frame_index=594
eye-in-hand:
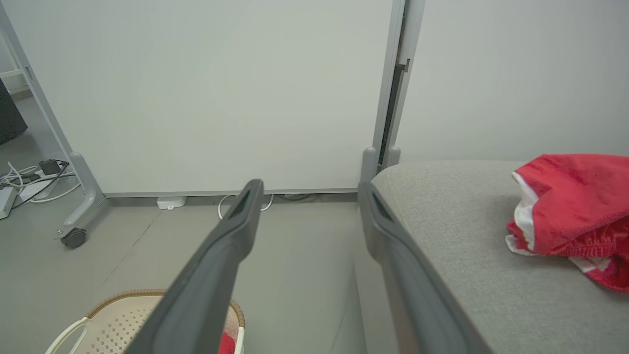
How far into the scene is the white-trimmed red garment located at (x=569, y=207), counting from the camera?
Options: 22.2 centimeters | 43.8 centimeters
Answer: 22.2 centimeters
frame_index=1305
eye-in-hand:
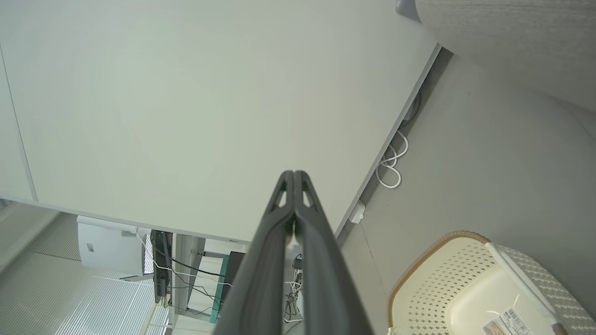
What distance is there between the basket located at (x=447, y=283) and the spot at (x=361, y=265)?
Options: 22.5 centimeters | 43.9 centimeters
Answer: 43.9 centimeters
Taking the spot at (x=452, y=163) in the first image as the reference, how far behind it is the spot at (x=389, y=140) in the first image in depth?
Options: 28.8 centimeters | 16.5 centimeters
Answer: 28.8 centimeters
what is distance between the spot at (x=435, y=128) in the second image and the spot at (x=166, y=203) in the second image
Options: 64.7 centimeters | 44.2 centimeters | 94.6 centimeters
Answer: 94.6 centimeters
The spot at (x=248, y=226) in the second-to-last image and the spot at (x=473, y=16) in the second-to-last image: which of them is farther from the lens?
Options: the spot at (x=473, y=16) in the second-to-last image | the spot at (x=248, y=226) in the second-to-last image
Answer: the spot at (x=473, y=16) in the second-to-last image
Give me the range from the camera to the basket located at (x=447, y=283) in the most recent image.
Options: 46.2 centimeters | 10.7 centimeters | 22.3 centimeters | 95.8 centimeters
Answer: 46.2 centimeters
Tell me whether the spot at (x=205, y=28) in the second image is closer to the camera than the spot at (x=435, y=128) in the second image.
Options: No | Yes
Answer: Yes
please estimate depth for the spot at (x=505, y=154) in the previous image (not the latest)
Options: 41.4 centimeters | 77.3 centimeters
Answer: 77.3 centimeters
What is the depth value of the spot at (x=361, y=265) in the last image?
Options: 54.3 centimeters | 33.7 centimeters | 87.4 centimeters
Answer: 87.4 centimeters
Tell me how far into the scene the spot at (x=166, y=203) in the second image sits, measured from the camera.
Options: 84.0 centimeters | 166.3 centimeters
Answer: 84.0 centimeters
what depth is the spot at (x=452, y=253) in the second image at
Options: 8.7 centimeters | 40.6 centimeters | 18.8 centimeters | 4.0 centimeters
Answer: 40.6 centimeters
